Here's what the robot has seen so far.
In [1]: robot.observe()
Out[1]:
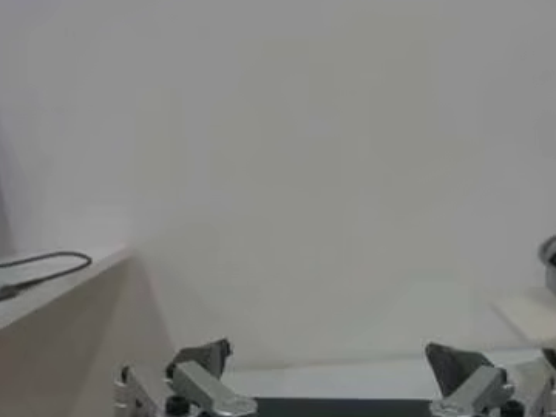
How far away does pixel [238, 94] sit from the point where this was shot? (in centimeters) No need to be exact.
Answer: 70 cm
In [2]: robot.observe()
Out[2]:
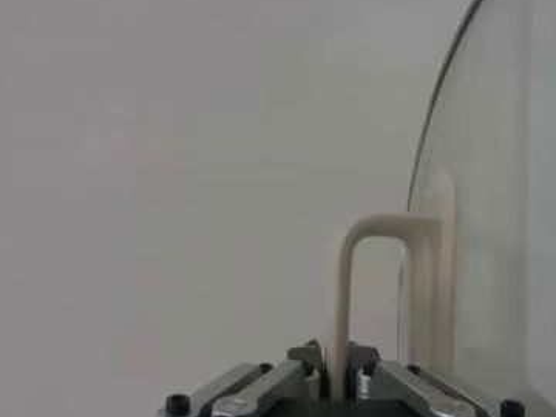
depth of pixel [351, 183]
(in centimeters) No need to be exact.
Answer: 55 cm
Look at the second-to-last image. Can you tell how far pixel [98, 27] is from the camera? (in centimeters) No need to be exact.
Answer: 72 cm
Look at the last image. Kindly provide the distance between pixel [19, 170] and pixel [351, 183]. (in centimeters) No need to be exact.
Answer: 37 cm
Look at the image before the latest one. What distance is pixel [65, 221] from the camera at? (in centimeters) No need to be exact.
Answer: 75 cm
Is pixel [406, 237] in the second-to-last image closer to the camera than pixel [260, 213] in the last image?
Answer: no
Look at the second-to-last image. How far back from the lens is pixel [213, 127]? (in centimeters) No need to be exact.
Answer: 71 cm
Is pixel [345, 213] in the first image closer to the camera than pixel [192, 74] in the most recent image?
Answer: no
